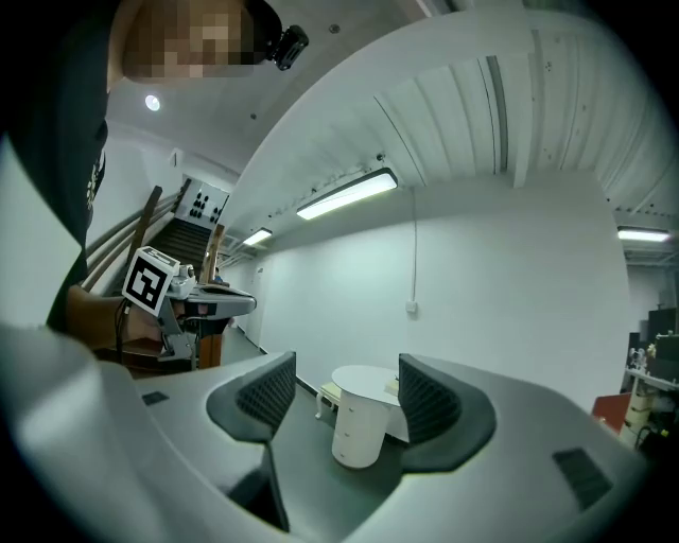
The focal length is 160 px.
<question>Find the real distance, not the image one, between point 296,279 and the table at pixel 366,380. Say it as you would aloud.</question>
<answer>seven feet</answer>
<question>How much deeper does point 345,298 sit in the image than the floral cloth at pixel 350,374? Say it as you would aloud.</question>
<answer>floral cloth not visible</answer>
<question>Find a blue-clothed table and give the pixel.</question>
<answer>not in this picture</answer>
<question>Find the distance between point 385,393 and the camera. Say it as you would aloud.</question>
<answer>three feet</answer>
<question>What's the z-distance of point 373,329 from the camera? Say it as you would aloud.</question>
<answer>five feet</answer>
